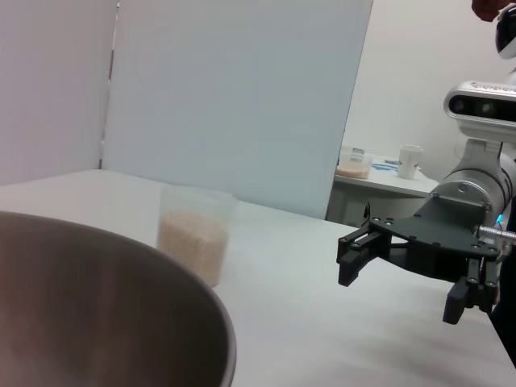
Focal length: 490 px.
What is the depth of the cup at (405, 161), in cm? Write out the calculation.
True size ≈ 6.8 cm
Endpoints: (399, 160), (418, 163)
Size in pixels = √((418 - 399)² + (163 - 160)²) = 19 px
Depth = focal length · true size / size in pixels = 490 · 6.8 / 19 = 175.4 cm
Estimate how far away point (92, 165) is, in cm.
82.9
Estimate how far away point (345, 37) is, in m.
0.72
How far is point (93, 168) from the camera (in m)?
0.84
